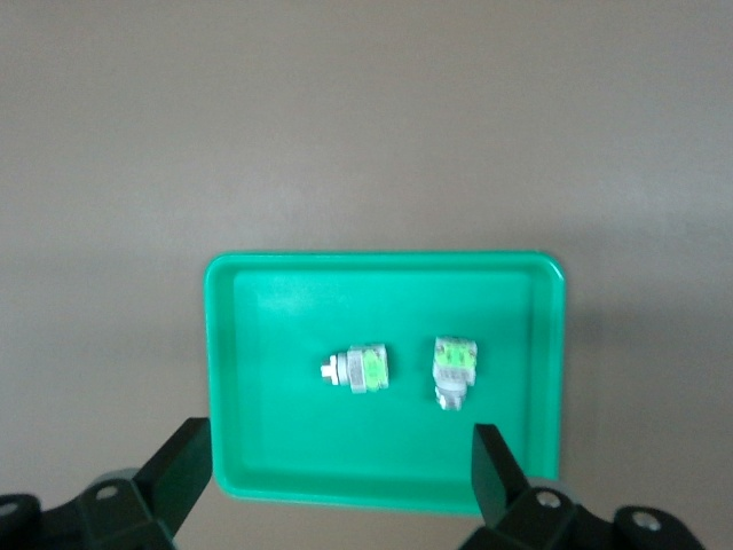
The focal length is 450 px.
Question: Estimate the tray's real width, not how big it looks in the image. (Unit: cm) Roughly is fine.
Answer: 34 cm wide.

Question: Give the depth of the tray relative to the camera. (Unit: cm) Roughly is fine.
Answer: 45 cm from the camera.

